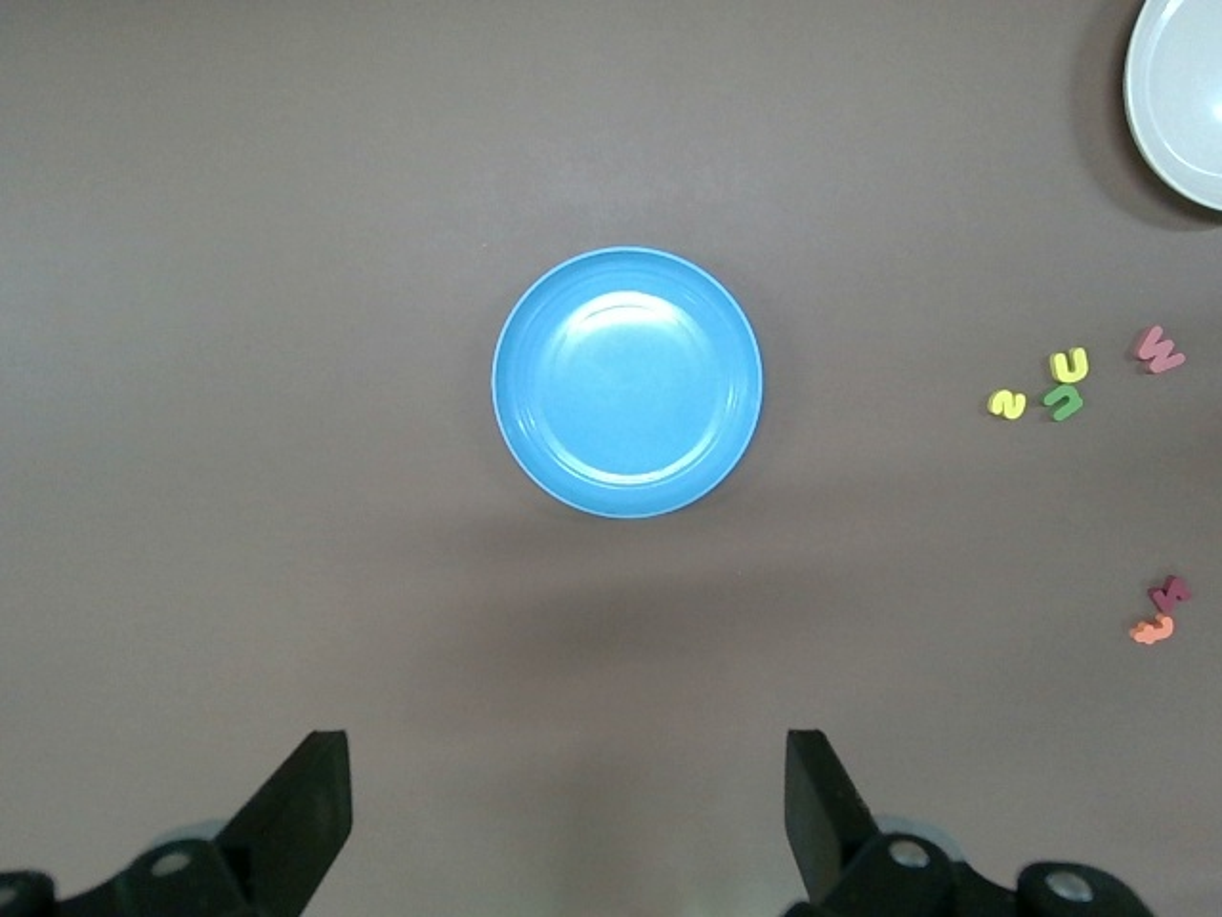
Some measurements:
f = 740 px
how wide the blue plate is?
About 19.6 centimetres, judging by the image.
